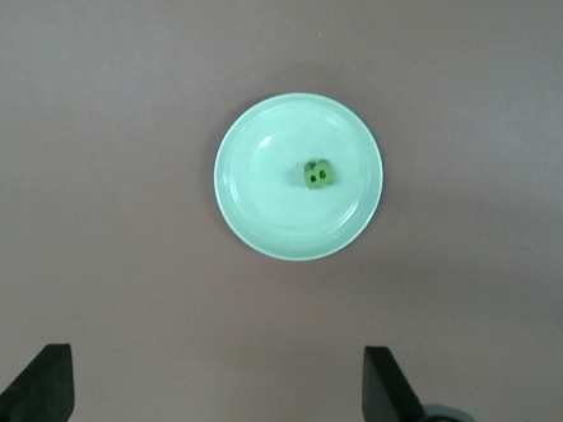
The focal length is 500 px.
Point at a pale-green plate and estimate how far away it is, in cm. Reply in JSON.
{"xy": [270, 209], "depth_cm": 61.8}
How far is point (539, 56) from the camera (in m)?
0.585
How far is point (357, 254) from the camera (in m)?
0.624
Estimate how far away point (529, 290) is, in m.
0.621
